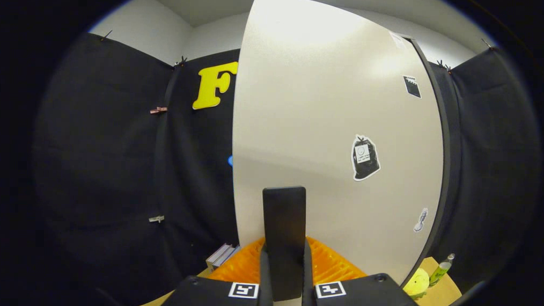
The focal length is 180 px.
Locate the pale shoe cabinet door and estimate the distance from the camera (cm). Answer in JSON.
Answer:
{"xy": [327, 124], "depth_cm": 14.9}

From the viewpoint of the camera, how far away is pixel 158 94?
0.903m

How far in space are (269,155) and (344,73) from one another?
0.119 meters

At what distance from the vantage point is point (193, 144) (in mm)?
873

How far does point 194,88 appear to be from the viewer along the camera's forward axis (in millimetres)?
938

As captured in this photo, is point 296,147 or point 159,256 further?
point 159,256

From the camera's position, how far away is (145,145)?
2.637ft

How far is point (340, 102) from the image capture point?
0.486 feet

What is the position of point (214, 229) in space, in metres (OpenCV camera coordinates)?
(-0.309, 0.451, 0.808)

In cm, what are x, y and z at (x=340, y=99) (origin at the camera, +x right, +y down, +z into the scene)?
(6.3, -5.9, 14.8)

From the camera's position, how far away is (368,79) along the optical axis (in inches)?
5.69

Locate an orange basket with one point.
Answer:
(335, 264)

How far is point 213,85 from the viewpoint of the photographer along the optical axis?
923 millimetres

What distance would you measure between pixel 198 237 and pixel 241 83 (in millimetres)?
959

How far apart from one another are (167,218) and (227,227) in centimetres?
38.4

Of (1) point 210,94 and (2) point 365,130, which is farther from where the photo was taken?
(1) point 210,94

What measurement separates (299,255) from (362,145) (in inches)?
4.82

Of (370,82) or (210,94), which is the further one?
(210,94)

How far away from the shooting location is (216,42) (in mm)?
1027
